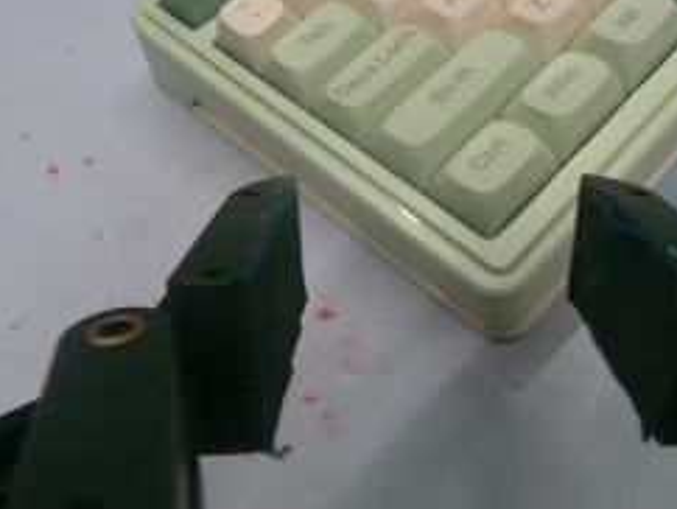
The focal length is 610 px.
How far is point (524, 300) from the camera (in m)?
0.12
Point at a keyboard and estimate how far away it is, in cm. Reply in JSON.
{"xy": [440, 68], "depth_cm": 13.6}
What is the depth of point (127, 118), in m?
0.20
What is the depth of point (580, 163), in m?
0.13
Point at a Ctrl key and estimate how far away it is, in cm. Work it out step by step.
Position in the image: (502, 169)
Endpoints: (457, 214), (536, 135)
Size in the image = √((536 − 457)² + (214 − 135)²) = 112 px
True size ≈ 2.2 cm
Distance from the camera = focal length × true size / size in the image = 610 × 2.2 / 112 = 12.0 cm
